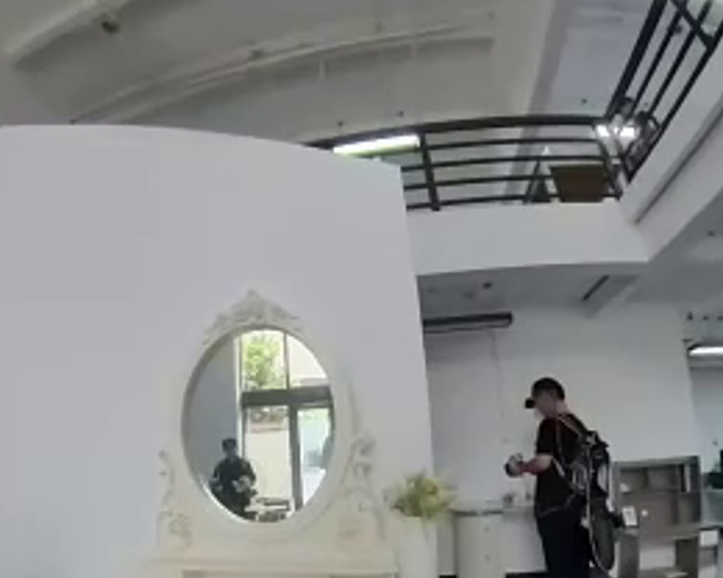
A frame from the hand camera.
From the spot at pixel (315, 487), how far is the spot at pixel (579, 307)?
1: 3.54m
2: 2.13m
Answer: 1
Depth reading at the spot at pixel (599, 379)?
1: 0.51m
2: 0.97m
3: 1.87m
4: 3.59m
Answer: 4
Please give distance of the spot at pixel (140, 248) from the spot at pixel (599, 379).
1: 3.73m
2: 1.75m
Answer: 1
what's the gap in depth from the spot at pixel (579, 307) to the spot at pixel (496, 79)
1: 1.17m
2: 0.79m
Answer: 1
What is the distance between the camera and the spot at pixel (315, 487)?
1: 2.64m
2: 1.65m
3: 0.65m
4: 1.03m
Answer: 4
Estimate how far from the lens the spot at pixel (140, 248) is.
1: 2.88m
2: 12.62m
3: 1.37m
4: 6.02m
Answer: 3
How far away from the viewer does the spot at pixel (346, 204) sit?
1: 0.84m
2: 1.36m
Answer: 2
